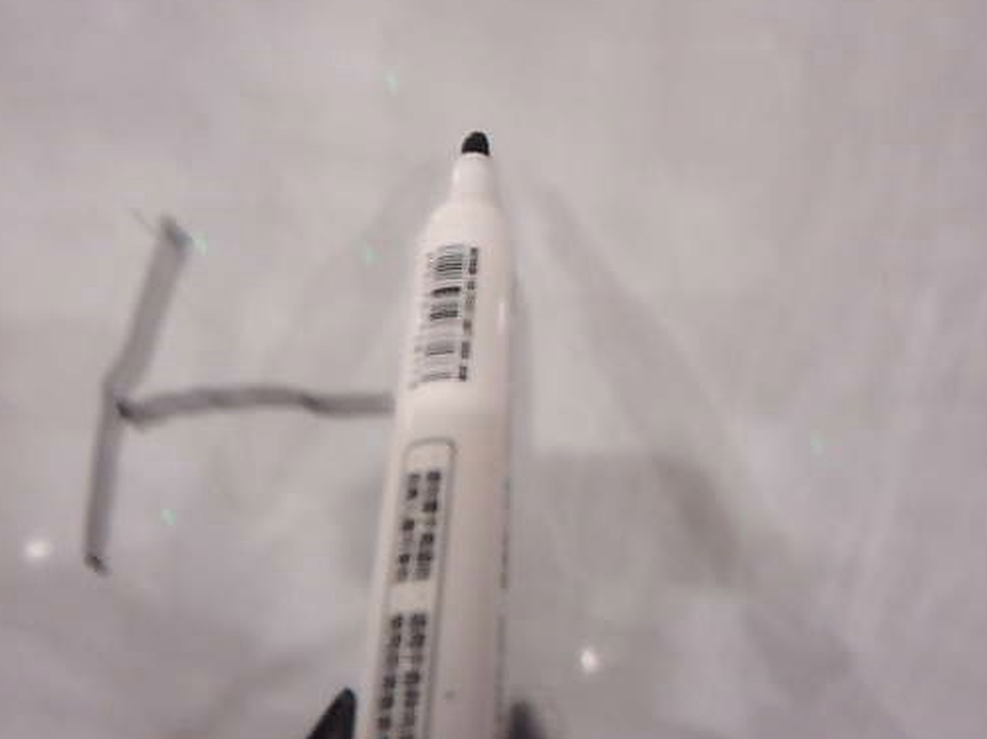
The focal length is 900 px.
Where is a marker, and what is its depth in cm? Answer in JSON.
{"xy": [437, 504], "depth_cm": 10.0}
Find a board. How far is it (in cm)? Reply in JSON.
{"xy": [851, 304], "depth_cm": 15.7}
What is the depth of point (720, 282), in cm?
16.1
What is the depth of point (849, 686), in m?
0.179
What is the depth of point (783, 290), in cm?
15.9
